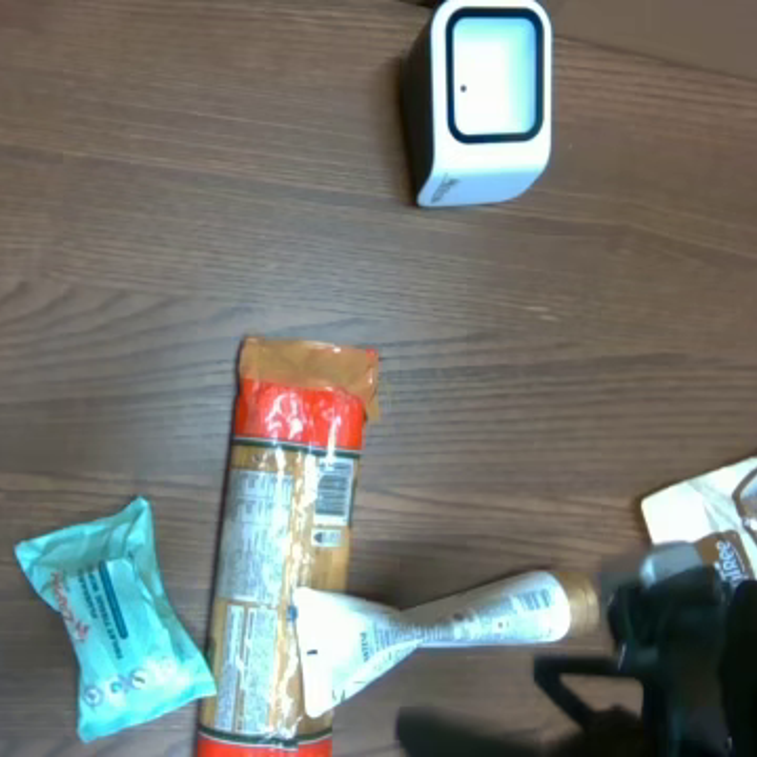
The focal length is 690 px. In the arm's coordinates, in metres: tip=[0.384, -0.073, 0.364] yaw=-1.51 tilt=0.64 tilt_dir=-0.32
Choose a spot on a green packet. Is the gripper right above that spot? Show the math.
Green packet: pixel (91, 566)
Spot straight below the gripper: (185, 500)
Gap right in the image: about -0.054 m
Gap up in the image: about -0.038 m
Image right, in the arm's axes = (cos(yaw), sin(yaw)) = (cos(-1.51), sin(-1.51)) = (0.061, -0.998)
Image up, in the arm's axes = (-sin(yaw), cos(yaw)) = (0.998, 0.061)
Move = gap right * image right + gap up * image up = -0.054 * (0.061, -0.998) + (-0.038) * (0.998, 0.061) = (-0.041, 0.052) m
New position = tip + move = (0.384, -0.073) + (-0.041, 0.052) = (0.343, -0.021) m
Length of the move = sqrt((-0.041)^2 + 0.052^2) = 0.066 m
Lined up (within 0.02 m)? 0.066 >= 0.02, so no
